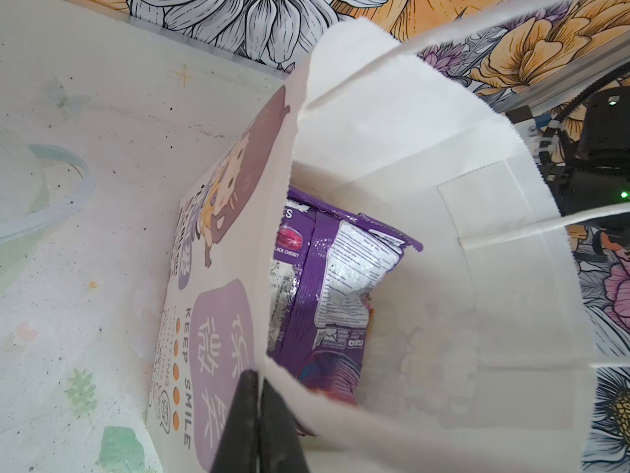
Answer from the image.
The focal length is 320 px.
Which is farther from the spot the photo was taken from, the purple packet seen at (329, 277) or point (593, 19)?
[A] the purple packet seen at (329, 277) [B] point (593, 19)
[B]

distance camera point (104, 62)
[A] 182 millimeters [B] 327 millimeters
[B]

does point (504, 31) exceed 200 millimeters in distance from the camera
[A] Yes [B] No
[A]

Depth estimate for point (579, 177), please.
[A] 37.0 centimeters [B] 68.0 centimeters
[A]

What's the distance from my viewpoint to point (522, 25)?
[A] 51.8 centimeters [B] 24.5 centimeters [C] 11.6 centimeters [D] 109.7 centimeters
[A]

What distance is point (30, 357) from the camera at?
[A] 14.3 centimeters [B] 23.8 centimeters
[B]

